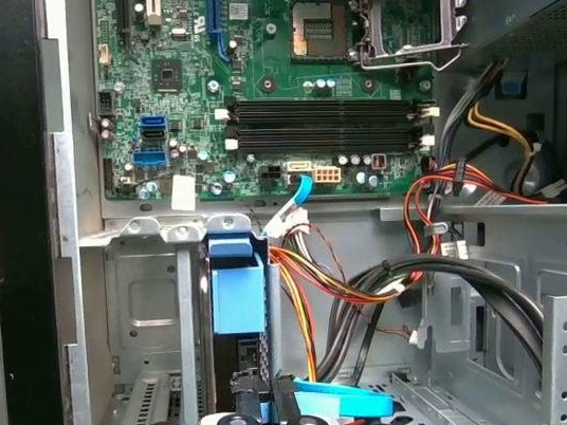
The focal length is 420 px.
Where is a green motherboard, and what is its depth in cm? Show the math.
Location: (233, 87)
Edges: (98, 90), (431, 90)
Size in pixels = 431 - 98 = 333 px
Physical size ≈ 24.2 cm
Depth = focal length * physical size / size in pixels = 420 * 24.2 / 333 = 30.5 cm
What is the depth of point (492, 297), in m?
0.232
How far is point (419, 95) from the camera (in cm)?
31.0
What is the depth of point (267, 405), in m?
0.156
